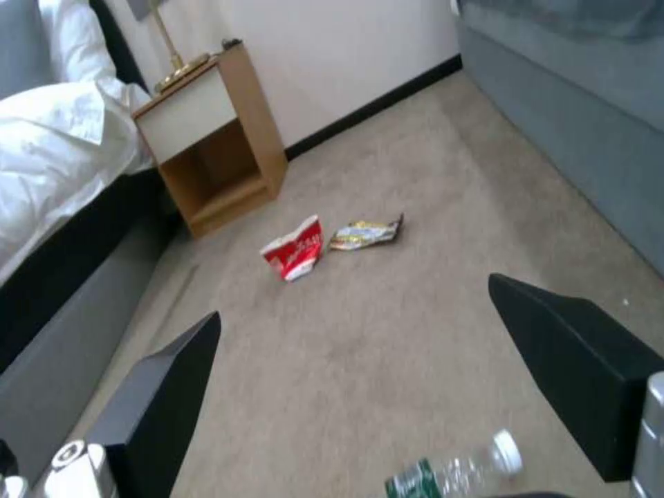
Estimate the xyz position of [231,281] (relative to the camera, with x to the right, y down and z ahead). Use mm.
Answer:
(-294, 84, 995)

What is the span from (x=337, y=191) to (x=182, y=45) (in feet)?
2.83

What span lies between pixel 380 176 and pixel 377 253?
318mm

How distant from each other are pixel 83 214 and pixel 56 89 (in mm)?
280

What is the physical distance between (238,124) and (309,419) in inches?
44.32

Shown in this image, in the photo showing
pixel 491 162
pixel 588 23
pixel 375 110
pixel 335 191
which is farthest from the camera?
pixel 375 110

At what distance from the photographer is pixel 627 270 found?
467 millimetres

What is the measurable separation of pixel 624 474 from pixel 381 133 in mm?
1240

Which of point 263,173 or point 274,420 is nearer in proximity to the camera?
point 274,420

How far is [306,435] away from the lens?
525 millimetres

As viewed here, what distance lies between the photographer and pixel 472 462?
1.230 ft

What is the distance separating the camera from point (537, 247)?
0.57 meters

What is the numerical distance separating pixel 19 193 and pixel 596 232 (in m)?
1.23

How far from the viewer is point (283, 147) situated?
1497 millimetres

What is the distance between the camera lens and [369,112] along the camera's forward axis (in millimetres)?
1449

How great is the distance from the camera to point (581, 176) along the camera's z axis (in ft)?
1.88

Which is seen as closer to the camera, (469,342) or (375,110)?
(469,342)

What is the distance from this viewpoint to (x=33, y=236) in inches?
33.12

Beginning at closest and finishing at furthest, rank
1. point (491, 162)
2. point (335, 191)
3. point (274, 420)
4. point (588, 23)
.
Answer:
point (588, 23), point (274, 420), point (491, 162), point (335, 191)

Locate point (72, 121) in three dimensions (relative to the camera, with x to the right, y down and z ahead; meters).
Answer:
(-0.749, -0.265, 0.975)

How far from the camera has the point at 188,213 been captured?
53.79 inches

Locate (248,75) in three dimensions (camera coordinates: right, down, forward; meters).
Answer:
(-0.327, -0.498, 1.335)

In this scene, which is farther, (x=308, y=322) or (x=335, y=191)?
(x=335, y=191)
